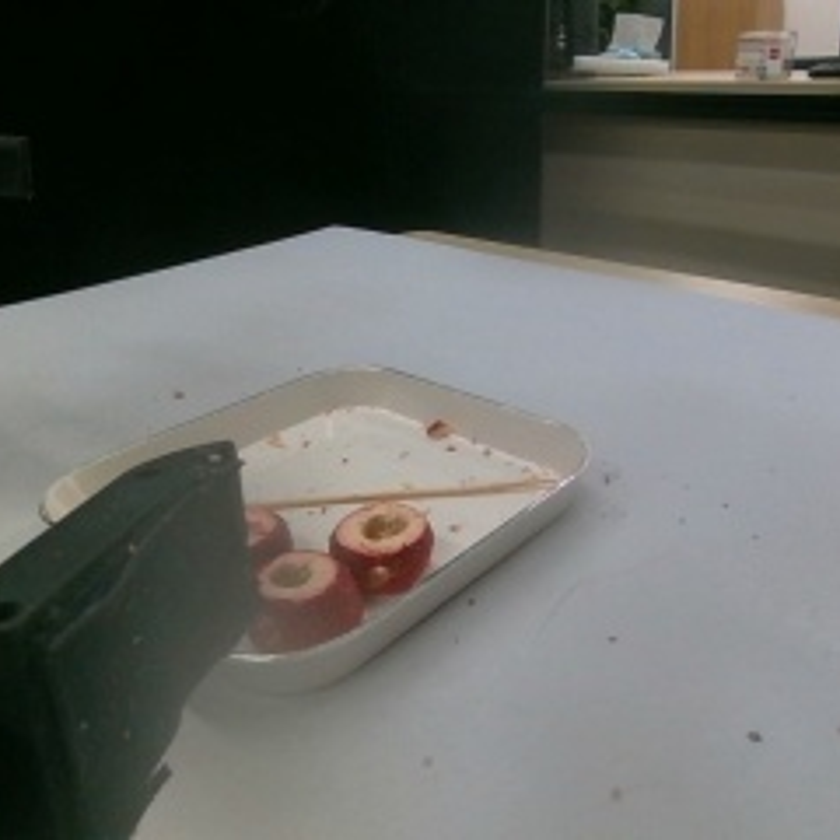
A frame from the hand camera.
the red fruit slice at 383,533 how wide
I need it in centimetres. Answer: Around 3 centimetres, I'd say.
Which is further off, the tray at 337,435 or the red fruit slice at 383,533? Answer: The tray is farther.
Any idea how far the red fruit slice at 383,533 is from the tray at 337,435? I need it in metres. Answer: ~0.10 metres
